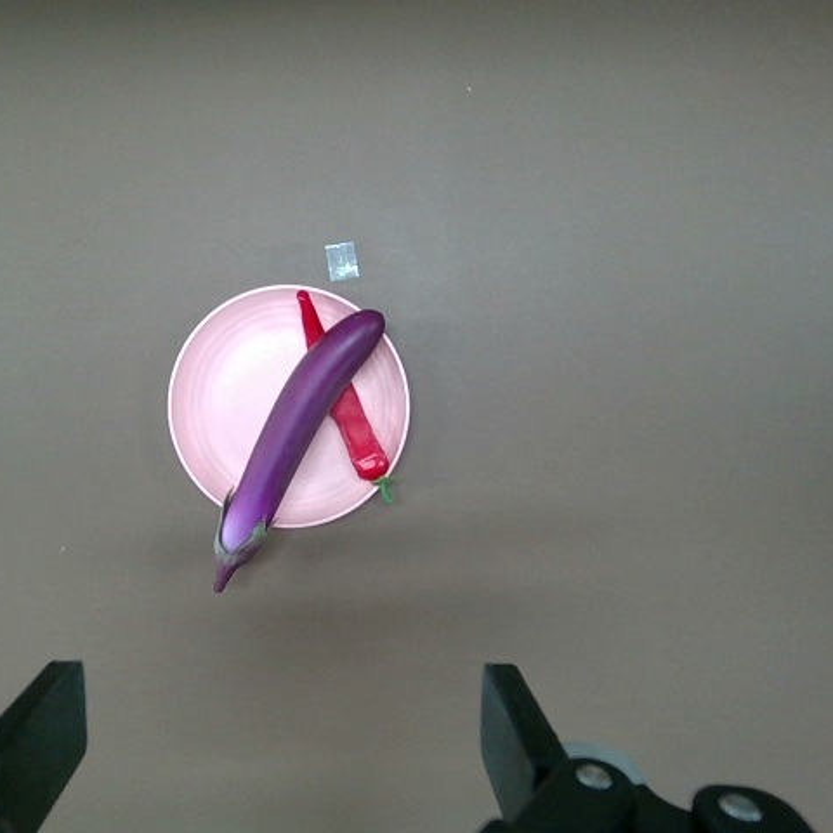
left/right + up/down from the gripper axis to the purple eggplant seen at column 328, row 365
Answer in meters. 0.010 meters right and 0.076 meters up
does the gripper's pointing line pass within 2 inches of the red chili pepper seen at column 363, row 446 yes
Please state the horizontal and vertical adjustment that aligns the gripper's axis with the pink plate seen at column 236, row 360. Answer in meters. 0.067 meters left and 0.080 meters up
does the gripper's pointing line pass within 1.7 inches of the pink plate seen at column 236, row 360 no
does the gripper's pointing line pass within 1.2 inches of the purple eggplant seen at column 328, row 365 no
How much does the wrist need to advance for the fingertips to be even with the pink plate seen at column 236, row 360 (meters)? 0.410 meters
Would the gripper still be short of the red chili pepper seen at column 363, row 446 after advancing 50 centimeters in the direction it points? no
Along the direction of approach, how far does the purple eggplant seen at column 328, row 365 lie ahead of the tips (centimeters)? 35.9 centimeters
